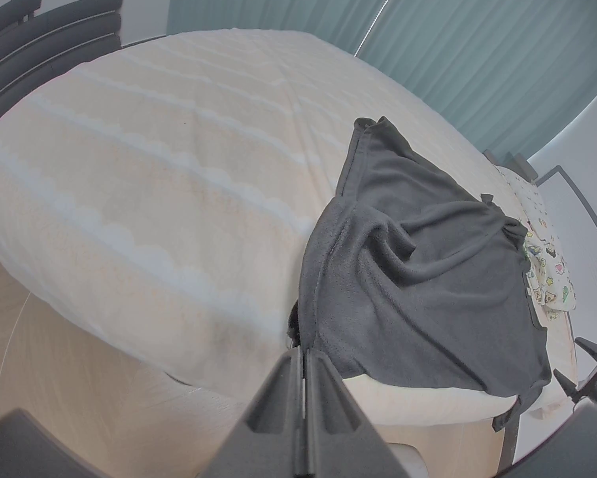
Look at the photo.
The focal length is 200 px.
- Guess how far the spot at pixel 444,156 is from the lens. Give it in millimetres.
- About 445 millimetres.
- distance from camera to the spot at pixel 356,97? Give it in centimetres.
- About 38.7 centimetres.
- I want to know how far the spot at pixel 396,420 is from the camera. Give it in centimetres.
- About 12.1 centimetres.
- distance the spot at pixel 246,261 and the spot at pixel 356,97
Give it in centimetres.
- About 44.3 centimetres.
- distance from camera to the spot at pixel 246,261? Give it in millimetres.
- About 126 millimetres.
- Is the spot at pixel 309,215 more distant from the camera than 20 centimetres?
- No.
